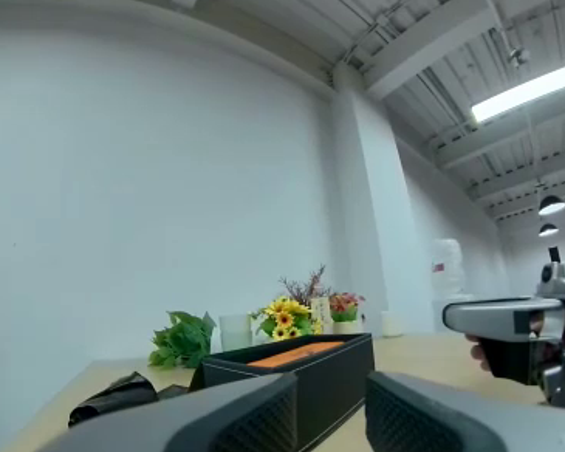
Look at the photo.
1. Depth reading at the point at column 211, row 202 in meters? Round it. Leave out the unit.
1.11
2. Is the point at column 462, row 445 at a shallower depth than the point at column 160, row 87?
Yes
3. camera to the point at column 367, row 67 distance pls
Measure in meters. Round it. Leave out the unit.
1.97
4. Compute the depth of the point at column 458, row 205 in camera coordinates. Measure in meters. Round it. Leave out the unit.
3.26
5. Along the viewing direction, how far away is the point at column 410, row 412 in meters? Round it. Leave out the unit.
0.06
